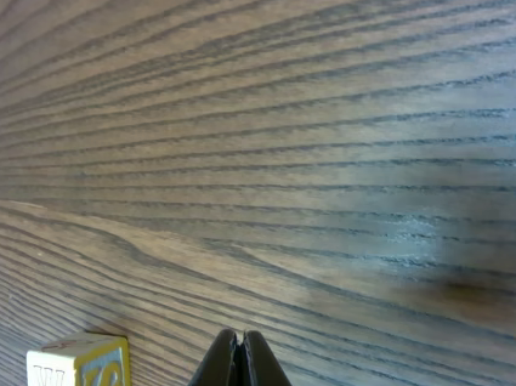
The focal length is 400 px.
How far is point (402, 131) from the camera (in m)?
0.121
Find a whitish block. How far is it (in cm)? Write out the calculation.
Position in the image: (78, 365)
Endpoints: (28, 383), (128, 378)
Apparent size = √((128 - 28)² + (383 - 378)²) = 100 px
True size ≈ 4.1 cm
Depth = focal length · true size / apparent size = 400 · 4.1 / 100 = 16.4 cm
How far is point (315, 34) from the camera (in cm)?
13.4
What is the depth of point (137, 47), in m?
0.175
